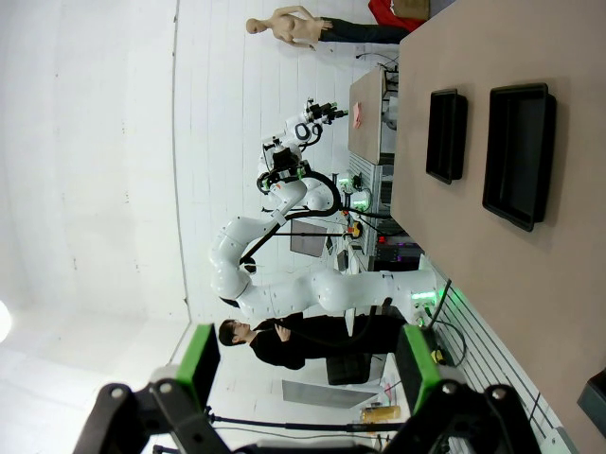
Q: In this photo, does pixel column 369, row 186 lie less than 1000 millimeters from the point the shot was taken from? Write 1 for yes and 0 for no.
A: 0
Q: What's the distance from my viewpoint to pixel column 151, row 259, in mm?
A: 3599 millimeters
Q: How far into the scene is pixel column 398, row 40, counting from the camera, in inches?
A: 111.1 inches
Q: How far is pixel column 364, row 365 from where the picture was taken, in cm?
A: 308.1 centimeters
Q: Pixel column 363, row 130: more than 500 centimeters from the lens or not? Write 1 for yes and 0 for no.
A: 0
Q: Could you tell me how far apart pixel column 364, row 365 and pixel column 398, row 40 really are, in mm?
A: 3196 millimeters
